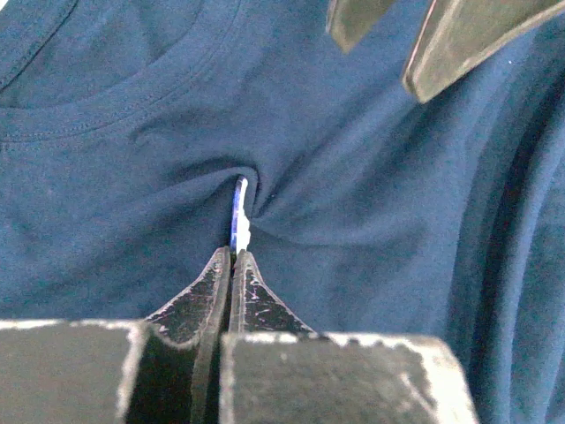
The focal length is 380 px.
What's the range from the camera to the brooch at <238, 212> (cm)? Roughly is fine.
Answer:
Measured from the camera, the brooch at <238, 212> is 17 cm away.
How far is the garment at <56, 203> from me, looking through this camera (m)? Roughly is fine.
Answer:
The distance from the camera to the garment at <56, 203> is 0.16 m.
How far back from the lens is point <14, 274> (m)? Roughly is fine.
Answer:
The camera is separated from point <14, 274> by 0.15 m.
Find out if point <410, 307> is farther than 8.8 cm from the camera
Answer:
Yes.
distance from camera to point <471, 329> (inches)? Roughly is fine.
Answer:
Along the camera's viewing axis, point <471, 329> is 8 in out.
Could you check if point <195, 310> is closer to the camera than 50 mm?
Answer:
No.
